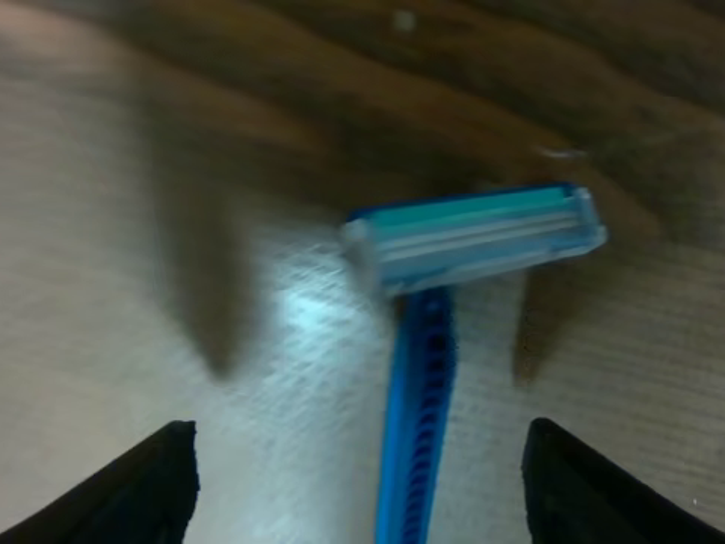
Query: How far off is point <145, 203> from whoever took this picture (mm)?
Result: The depth of point <145, 203> is 88mm.
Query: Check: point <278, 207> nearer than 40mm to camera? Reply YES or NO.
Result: NO.
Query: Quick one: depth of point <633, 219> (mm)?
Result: The camera sees point <633, 219> at a depth of 86mm.
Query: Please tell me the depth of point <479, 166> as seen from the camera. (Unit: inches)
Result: In this image, the depth of point <479, 166> is roughly 3.2in.
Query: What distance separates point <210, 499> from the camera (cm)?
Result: Point <210, 499> appears at a camera distance of 12.5cm.
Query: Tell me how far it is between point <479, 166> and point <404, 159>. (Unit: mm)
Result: The vector from point <479, 166> to point <404, 159> has a length of 13mm.
